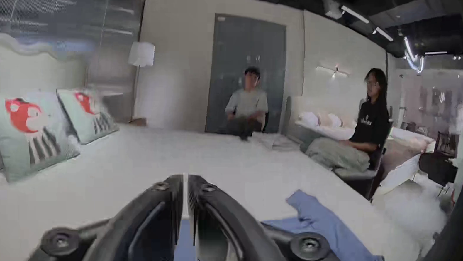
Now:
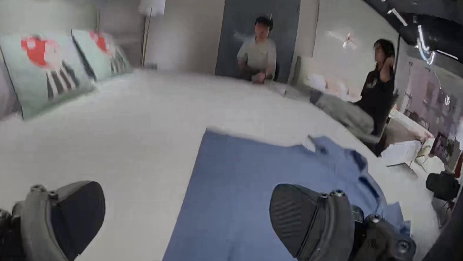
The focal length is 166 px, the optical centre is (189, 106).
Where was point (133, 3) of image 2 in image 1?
[124, 52]
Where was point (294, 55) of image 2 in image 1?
[284, 97]
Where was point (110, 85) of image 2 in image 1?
[92, 149]
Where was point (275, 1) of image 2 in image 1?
[261, 45]
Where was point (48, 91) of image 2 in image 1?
[30, 158]
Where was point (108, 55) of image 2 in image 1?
[92, 116]
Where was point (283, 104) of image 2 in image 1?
[269, 161]
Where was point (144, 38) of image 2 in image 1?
[135, 89]
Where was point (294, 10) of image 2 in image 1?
[281, 51]
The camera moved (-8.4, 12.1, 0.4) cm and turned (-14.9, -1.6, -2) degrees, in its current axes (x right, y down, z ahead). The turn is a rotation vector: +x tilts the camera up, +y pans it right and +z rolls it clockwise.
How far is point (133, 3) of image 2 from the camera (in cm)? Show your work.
Match in image 1: (124, 52)
Lens distortion: too large to triangulate
Depth ≈ 212.9 cm
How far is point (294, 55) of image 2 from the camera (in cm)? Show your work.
Match in image 1: (284, 97)
Lens distortion: too large to triangulate
Depth ≈ 268.0 cm
